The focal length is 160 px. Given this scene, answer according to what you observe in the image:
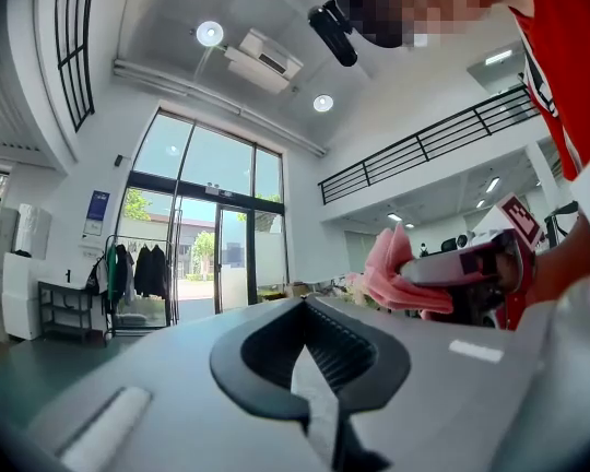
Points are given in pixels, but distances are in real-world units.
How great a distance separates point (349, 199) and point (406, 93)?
364.8 cm

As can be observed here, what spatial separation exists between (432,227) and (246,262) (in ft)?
24.26

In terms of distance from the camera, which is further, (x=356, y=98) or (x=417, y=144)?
(x=356, y=98)

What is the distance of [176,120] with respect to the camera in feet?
9.49

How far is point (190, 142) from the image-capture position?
3118mm

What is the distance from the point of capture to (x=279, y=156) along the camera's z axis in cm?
485.1

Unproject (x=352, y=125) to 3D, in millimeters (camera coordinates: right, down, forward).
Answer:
(1849, -3581, 4452)

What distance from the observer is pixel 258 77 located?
9.431ft

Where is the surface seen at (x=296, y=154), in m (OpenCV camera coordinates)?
(0.035, -2.625, 4.924)

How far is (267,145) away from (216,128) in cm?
150.9

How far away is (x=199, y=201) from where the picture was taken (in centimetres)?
315.5

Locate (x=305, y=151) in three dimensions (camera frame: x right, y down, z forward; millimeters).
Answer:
(341, -2932, 5243)

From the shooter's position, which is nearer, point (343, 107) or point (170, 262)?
point (170, 262)

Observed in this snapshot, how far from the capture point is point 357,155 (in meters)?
4.35

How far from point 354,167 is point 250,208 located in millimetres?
3190

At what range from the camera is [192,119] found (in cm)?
312.0

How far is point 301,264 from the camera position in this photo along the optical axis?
427.7 cm

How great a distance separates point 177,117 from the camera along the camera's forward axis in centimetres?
288.5

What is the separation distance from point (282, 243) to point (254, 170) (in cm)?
209.1

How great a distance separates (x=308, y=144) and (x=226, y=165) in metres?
2.83

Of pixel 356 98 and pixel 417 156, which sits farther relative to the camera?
pixel 356 98
